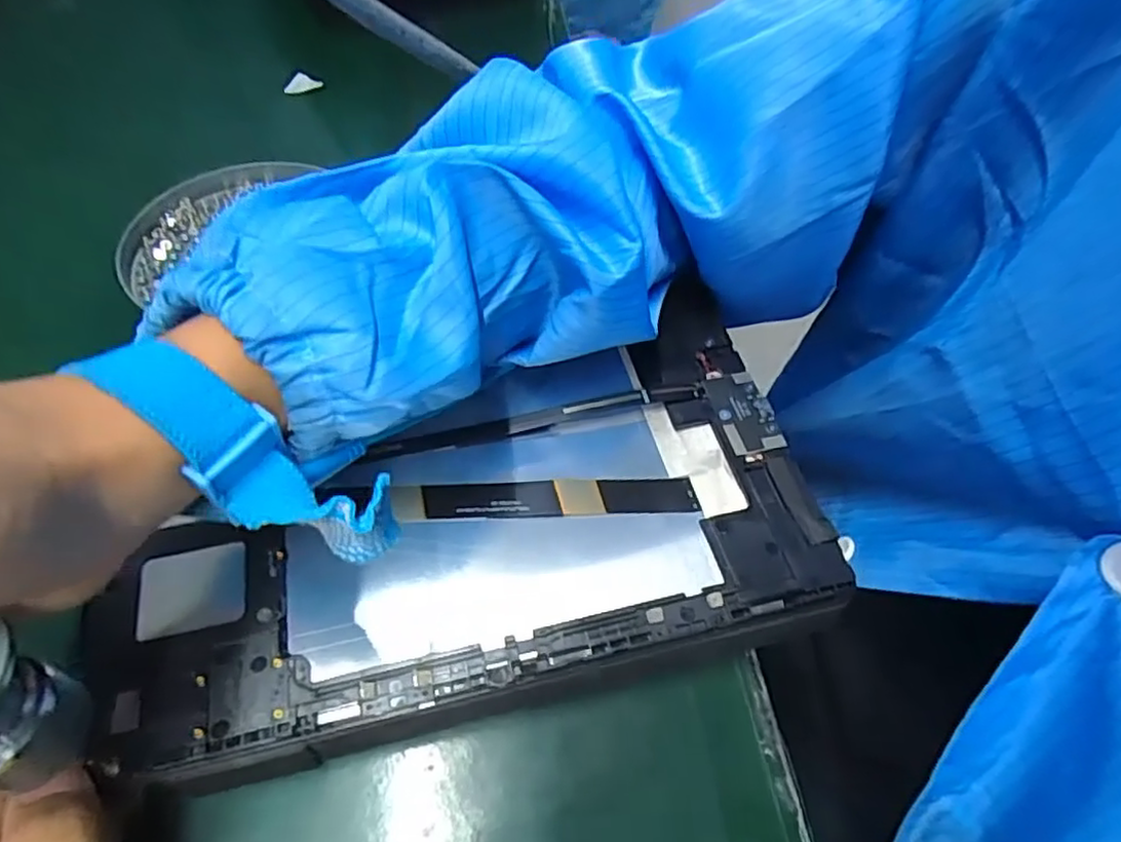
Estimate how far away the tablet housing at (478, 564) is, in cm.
23.4
